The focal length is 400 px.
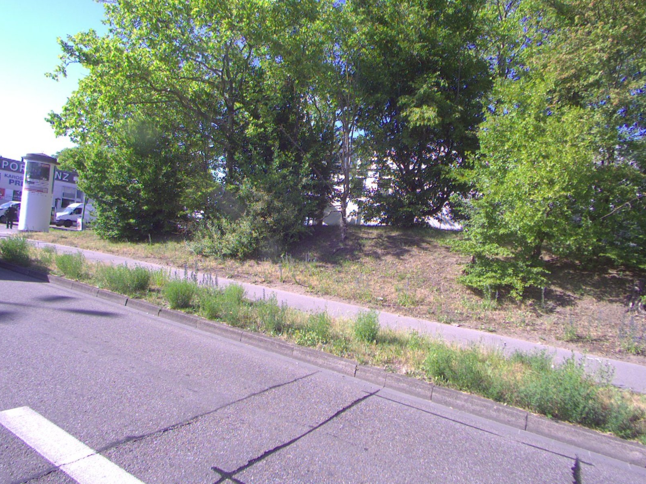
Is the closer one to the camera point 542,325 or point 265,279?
point 542,325

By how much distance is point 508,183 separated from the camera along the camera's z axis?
32.9 ft

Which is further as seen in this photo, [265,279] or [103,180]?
[103,180]

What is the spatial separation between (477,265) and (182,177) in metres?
10.7

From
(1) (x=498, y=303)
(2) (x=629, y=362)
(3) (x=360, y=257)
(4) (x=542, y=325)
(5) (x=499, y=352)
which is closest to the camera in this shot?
(5) (x=499, y=352)

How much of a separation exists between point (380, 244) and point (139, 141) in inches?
424

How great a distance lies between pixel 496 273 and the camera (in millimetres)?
10010

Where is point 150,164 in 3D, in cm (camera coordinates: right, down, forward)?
(-725, -313, 1675)

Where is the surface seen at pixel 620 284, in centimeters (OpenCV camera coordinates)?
(728, 101, 985)

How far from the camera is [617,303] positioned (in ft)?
30.0

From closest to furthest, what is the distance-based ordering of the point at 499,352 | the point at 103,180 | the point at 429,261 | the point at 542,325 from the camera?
1. the point at 499,352
2. the point at 542,325
3. the point at 429,261
4. the point at 103,180

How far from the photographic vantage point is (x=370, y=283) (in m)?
11.2

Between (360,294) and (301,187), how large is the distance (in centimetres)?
632

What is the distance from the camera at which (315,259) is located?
1299 cm

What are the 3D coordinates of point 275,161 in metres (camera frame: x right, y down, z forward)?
(-1.81, -2.91, 15.08)

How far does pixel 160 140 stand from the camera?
18.8m

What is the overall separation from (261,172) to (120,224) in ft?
21.7

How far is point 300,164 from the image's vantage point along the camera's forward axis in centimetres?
1809

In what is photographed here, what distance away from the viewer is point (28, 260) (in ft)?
33.8

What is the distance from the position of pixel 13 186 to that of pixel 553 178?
57.5m

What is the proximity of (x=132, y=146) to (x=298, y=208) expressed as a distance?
24.6 ft

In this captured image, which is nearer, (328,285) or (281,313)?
(281,313)

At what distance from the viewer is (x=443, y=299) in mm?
10032
